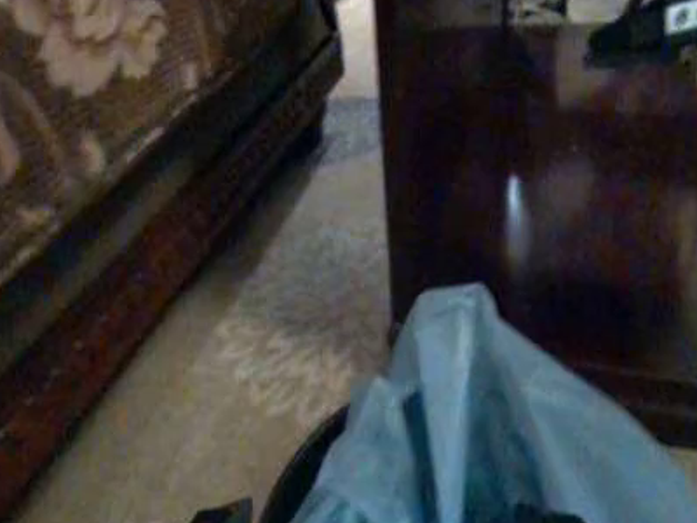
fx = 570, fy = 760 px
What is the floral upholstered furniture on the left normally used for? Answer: Sitting on
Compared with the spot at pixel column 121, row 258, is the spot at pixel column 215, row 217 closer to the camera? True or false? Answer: False.
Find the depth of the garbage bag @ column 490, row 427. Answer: 29.7 cm.
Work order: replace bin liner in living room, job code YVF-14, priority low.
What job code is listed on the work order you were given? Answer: YVF-14
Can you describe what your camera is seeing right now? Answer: A light blue plastic bag sits in a dark round container on a patterned beige carpet, between a piece of floral upholstered furniture and a glossy dark wooden one.
